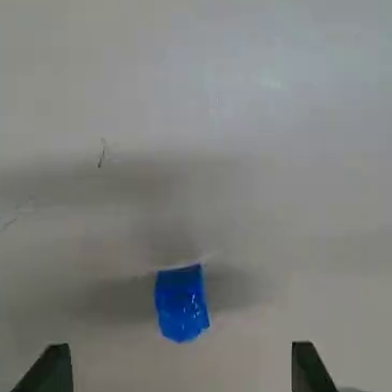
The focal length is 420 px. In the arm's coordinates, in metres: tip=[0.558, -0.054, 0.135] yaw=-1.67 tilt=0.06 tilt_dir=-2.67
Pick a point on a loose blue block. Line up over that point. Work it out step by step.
Loose blue block: pixel (180, 303)
Spot straight below the gripper: (188, 250)
Offset right in the picture ~ -0.004 m
Offset up in the picture ~ -0.020 m
Picture right, in the arm's axes = (cos(yaw), sin(yaw)) = (cos(-1.67), sin(-1.67)) = (-0.099, -0.995)
Picture up, in the arm's axes = (-sin(yaw), cos(yaw)) = (0.995, -0.099)
Move = offset right * picture right + offset up * picture up = -0.004 * (-0.099, -0.995) + (-0.020) * (0.995, -0.099) = (-0.020, 0.006) m
Goal = tip + move = (0.558, -0.054) + (-0.020, 0.006) = (0.538, -0.048) m
Length of the move = sqrt((-0.020)**2 + 0.006**2) = 0.021 m
Lined up before the move (within 0.02 m)? 0.021 >= 0.02, so no
